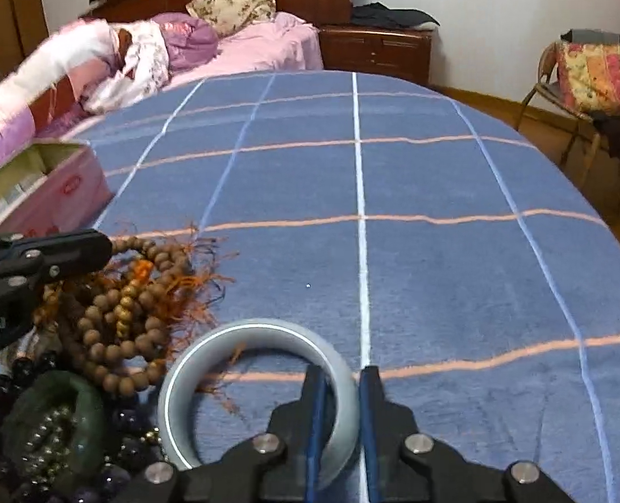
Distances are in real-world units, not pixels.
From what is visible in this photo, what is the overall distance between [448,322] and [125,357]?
13.6 centimetres

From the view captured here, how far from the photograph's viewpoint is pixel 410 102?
0.951ft

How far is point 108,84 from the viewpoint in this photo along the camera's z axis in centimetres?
86.5

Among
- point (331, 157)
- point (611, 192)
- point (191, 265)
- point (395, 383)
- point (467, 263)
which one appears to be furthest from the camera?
point (611, 192)

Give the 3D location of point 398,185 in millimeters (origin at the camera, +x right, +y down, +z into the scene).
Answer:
(53, -41, 206)

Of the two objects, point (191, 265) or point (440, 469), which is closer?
point (440, 469)

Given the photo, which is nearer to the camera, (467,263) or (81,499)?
(81,499)

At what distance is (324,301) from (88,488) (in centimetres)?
12.4

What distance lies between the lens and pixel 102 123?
1.174 feet

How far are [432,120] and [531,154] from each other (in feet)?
0.280

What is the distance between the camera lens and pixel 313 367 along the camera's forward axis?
0.380ft

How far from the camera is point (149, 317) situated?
14.3 centimetres

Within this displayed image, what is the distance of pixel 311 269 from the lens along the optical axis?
0.166 metres

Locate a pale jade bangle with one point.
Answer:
[258,333]

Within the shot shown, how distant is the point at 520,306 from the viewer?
0.131 meters

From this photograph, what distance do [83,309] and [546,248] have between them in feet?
0.759

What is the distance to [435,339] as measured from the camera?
0.129 metres

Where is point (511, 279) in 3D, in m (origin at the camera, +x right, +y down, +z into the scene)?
(0.093, 0.011, 0.143)

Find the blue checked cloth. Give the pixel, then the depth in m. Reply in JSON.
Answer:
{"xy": [435, 265], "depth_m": 0.157}
